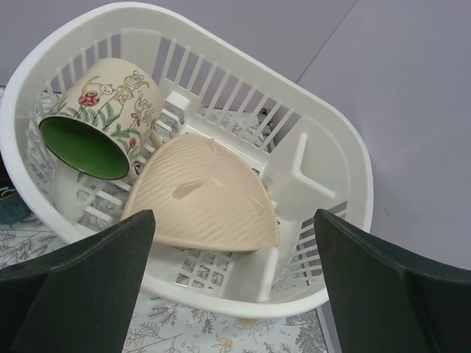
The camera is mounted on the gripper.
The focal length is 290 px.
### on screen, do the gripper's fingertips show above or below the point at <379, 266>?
The gripper's fingertips appear above the point at <379, 266> in the image.

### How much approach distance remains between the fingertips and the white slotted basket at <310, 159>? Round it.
Looks like 9 inches.

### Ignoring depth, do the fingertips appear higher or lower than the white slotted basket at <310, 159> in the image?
In the image, the fingertips appear lower than the white slotted basket at <310, 159>.

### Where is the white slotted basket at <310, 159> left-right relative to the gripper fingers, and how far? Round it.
Approximately 5 inches to the right.

